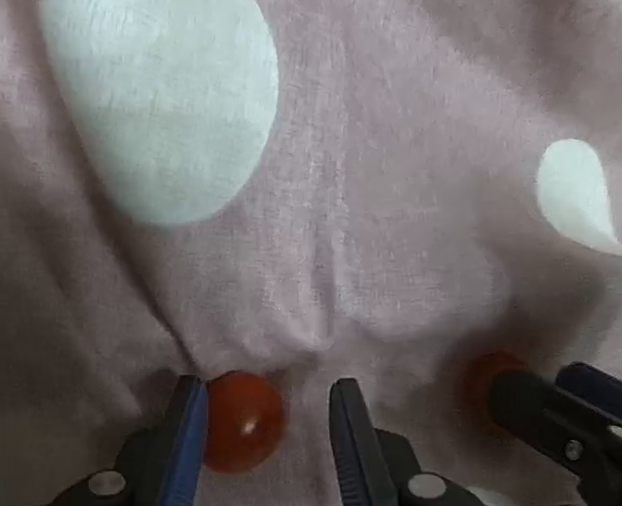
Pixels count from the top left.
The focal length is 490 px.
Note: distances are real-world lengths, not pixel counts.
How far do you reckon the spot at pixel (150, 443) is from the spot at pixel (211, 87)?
Best guess: 7.9 centimeters.
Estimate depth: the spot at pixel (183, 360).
I'd estimate 12.2 centimeters.
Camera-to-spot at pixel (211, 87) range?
Roughly 10.7 centimeters from the viewpoint.
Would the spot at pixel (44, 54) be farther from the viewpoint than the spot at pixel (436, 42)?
no
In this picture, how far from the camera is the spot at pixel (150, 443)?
Close to 8.8 centimeters.
